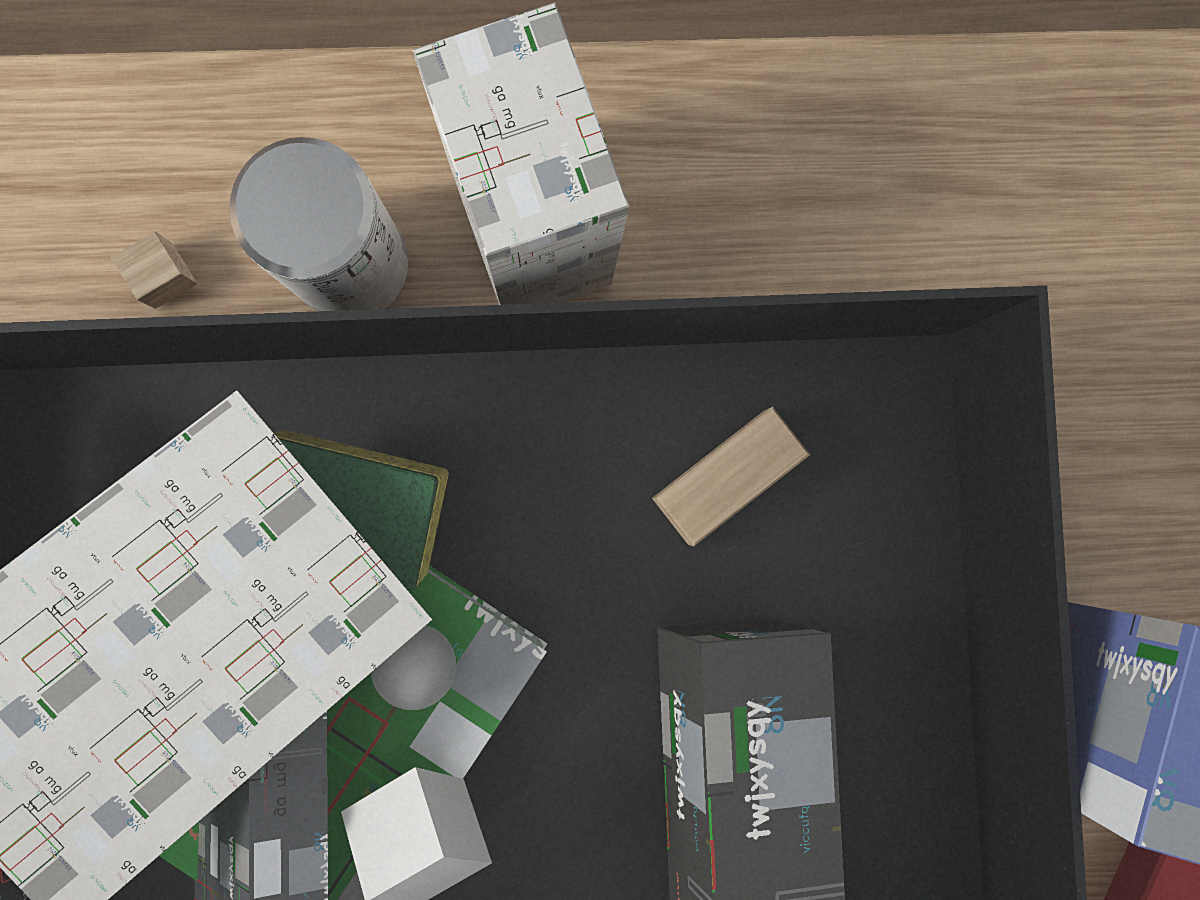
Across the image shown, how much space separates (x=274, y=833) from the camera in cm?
50.4

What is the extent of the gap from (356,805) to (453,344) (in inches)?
9.41

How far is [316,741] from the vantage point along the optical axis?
0.520m

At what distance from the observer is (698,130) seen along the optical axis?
63.2 cm

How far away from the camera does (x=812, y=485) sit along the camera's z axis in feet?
2.035

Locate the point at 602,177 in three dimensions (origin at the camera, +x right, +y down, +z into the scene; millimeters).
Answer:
(1, -116, 462)

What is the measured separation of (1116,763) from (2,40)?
1.488 meters

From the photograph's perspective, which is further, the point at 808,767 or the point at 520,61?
the point at 808,767

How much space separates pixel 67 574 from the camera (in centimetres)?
48.0

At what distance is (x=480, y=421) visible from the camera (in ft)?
2.019

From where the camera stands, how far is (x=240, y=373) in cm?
61.2

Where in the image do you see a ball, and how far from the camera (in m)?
(417,671), 0.531 m

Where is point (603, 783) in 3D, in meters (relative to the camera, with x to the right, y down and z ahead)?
(0.002, 0.186, 0.607)

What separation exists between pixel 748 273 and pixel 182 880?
1.514ft

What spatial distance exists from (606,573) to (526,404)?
4.15 inches

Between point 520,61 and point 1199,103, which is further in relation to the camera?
point 1199,103

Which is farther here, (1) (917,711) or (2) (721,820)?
(1) (917,711)

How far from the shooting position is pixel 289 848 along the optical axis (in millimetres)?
506
